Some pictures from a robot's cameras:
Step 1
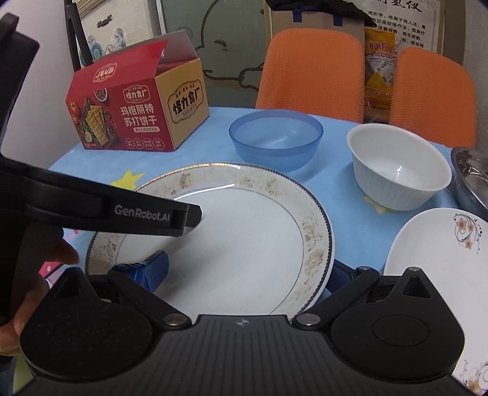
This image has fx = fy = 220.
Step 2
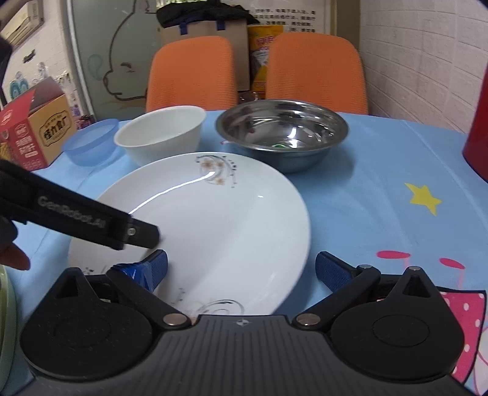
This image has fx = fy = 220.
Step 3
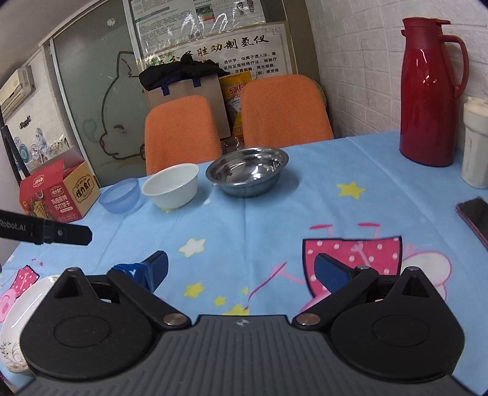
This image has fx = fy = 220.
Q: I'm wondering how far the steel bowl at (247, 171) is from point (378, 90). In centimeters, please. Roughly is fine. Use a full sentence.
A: Measured point to point, point (378, 90) and the steel bowl at (247, 171) are 60 cm apart.
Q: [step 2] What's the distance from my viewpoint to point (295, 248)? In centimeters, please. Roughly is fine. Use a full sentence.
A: Point (295, 248) lies at roughly 13 cm from the camera.
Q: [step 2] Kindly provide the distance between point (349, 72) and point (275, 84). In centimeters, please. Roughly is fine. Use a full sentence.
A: From point (349, 72) to point (275, 84) it is 29 cm.
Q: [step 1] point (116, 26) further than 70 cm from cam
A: yep
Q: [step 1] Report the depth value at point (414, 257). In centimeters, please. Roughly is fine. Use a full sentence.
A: Point (414, 257) sits 13 cm from the camera.
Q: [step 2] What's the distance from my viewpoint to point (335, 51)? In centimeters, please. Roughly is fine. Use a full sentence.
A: Point (335, 51) is at a depth of 65 cm.
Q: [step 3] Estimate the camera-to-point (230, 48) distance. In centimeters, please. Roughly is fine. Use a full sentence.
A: Relative to the camera, point (230, 48) sits at a depth of 115 cm.
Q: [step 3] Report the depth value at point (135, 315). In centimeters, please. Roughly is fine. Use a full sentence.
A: The distance from the camera to point (135, 315) is 5 cm.
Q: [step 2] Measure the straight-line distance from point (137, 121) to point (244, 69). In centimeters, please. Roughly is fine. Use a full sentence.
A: A straight line from point (137, 121) to point (244, 69) would be 86 cm long.
